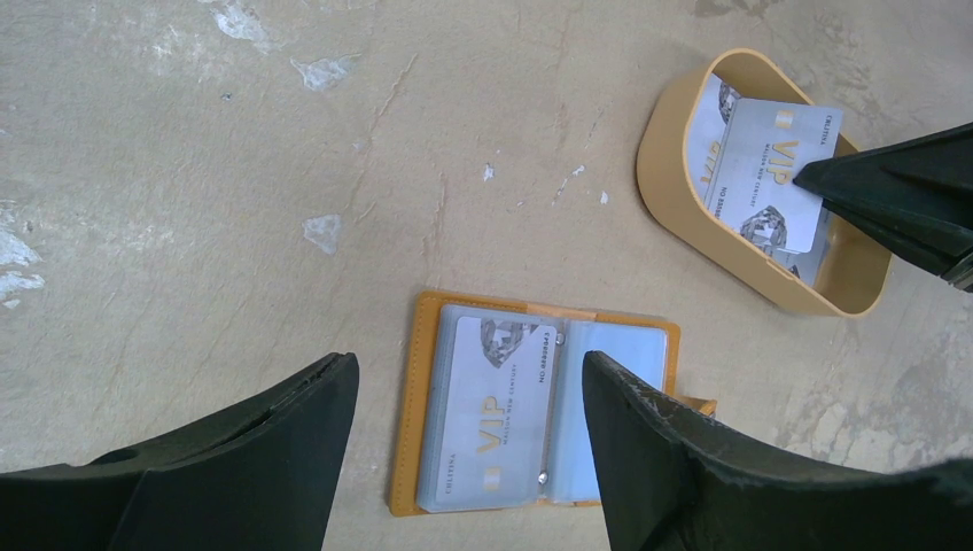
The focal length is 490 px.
is the card holder at pixel 539,419 more right than the gripper fingers
Return a boolean.
Answer:
true
The card holder at pixel 539,419 — how far ahead of the fingertips along the approach axis (metres)?
Answer:
approx. 0.032m
